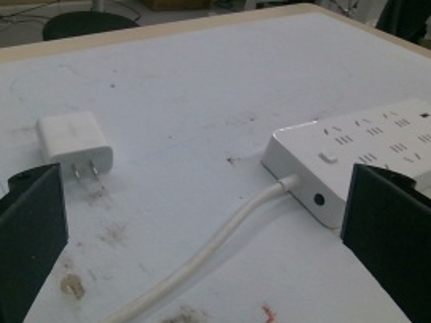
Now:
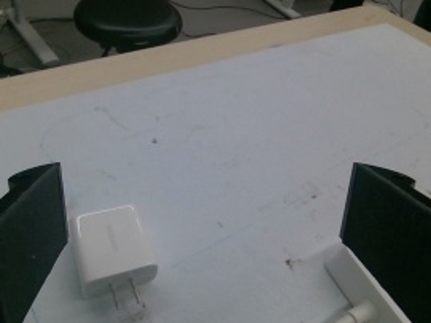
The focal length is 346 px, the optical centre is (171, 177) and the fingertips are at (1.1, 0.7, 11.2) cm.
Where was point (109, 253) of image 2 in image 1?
[70, 139]
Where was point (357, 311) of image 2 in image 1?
[284, 179]
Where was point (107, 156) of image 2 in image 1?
[70, 95]
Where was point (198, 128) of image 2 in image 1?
[151, 77]
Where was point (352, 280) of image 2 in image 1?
[281, 163]
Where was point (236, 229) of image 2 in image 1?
[184, 140]
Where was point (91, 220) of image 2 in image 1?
[54, 120]
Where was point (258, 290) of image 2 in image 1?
[203, 177]
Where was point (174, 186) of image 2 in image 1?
[129, 114]
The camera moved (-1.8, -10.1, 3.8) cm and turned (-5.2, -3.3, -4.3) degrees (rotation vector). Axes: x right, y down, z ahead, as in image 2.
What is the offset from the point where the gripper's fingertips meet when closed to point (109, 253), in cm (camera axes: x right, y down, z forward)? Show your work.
Match in image 1: (70, 139)
Lens distortion: small
With the camera's turn undone = (70, 139) rotated by (5.2, 3.3, 4.3) degrees = (94, 101)
Disparity in y = 101 - 253 = -152 px
Pixels from centre = 101 - 177 = -76 px
Depth = (focal length × move down - pixels from centre × move ahead) / disparity = (346 × (-10.1) - (-76) × 3.8) / (-152) = (-3494.6 - (-288.8)) / (-152) = -3205.8 / (-152) = 21.1 cm
Right of the camera = (x - centre x) × depth / focal length = (109 - 171) × 21.1 / 346 = -3.8 cm
Down from the camera = (y - centre y) × depth / focal length = (253 - 177) × 21.1 / 346 = 4.6 cm
Offset = (right, down, depth) - fingertips = (-3.8, 4.6, 21.1) - (1.1, 0.7, 11.2) = (-4.9, 3.9, 9.9) cm
Between the fingers? no
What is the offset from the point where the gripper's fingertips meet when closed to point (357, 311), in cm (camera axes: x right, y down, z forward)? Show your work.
Match in image 1: (284, 179)
Lens distortion: small
With the camera's turn undone = (284, 179) rotated by (5.2, 3.3, 4.3) degrees = (308, 157)
Disparity in y = 157 - 311 = -154 px
Pixels from centre = 157 - 177 = -20 px
Depth = (focal length × move down - pixels from centre × move ahead) / disparity = (346 × (-10.1) - (-20) × 3.8) / (-154) = (-3494.6 - (-76)) / (-154) = -3418.6 / (-154) = 22.2 cm
Right of the camera ≈ 12.1 cm
Down from the camera ≈ 8.7 cm
Offset = (right, down, depth) - fingertips = (12.1, 8.7, 22.2) - (1.1, 0.7, 11.2) = (11.0, 8.0, 11.0) cm
Between the fingers? no
